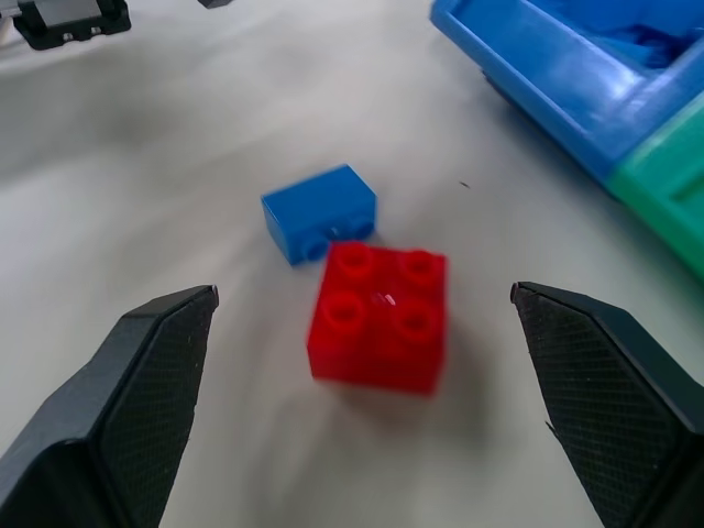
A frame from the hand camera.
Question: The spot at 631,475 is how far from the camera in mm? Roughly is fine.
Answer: 63

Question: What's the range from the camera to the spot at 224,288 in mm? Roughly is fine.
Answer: 141

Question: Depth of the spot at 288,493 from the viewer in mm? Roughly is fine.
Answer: 100

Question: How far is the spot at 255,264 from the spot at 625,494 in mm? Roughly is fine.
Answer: 115

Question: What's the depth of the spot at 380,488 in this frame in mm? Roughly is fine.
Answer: 100

